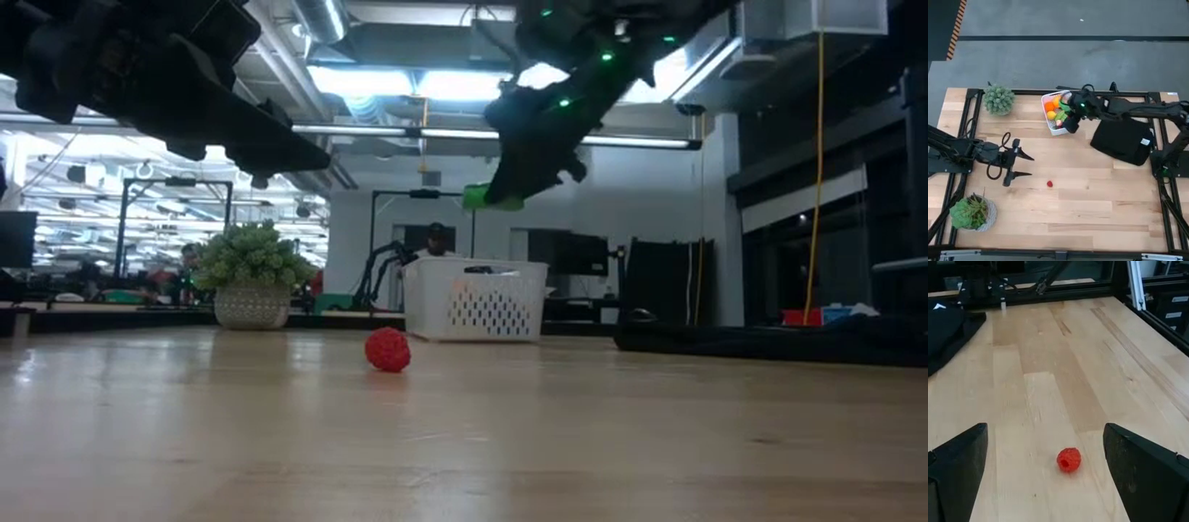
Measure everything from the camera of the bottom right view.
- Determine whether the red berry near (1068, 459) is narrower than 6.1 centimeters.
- Yep.
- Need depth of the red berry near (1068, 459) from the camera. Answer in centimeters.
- 23.2 centimeters.
